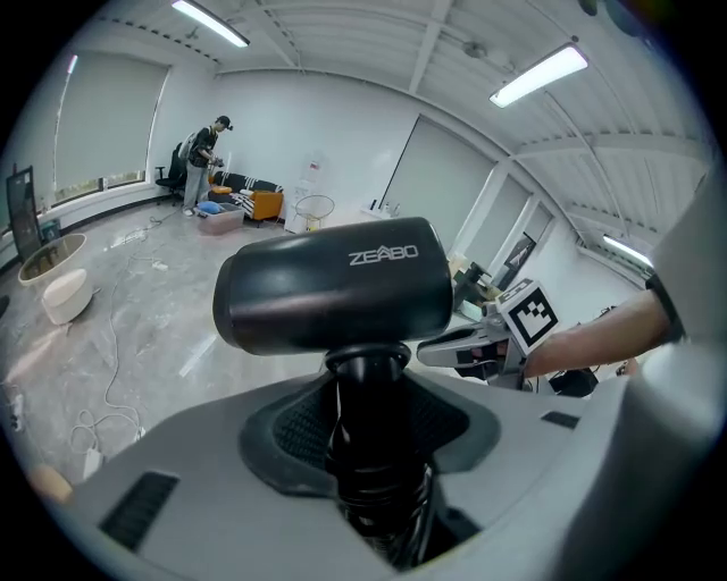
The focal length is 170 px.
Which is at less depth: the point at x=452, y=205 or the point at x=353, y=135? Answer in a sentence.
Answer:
The closer one is the point at x=353, y=135.
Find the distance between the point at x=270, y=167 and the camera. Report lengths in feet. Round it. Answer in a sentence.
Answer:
I'd estimate 8 ft.
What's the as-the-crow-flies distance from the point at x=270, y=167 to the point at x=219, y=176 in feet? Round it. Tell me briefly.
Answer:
Somewhere around 4 ft.
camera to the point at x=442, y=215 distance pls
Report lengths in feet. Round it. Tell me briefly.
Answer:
Somewhere near 9 ft.
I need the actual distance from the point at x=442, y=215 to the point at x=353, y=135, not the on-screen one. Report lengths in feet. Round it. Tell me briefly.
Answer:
Approximately 6 ft.
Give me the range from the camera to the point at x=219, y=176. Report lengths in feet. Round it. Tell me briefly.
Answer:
7 ft.
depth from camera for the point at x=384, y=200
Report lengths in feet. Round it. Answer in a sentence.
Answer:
That's 9 ft.
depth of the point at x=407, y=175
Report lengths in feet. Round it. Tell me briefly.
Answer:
Roughly 8 ft.
